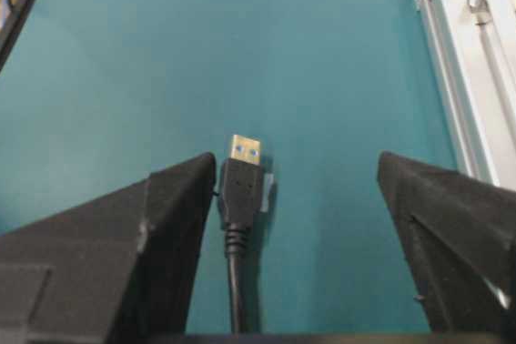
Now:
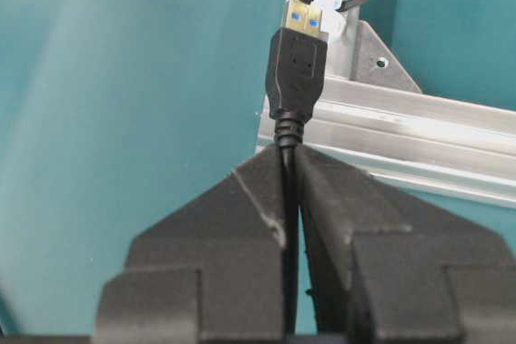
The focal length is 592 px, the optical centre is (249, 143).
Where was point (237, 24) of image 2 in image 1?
out of view
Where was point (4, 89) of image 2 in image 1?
out of view
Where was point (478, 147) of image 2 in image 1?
out of view
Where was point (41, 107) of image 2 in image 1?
out of view
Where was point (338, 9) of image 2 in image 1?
out of view
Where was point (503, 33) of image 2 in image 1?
out of view
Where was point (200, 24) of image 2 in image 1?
out of view
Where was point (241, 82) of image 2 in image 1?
out of view
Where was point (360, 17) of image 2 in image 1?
out of view
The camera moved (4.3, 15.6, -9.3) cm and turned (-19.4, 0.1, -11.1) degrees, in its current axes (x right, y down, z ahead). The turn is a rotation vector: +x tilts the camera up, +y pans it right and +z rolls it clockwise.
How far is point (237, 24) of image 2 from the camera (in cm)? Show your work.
Match in image 1: out of view, so can't triangulate
Estimated depth: about 26.9 cm
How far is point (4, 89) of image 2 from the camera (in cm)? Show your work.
Match in image 1: out of view, so can't triangulate
Estimated depth: about 25.3 cm
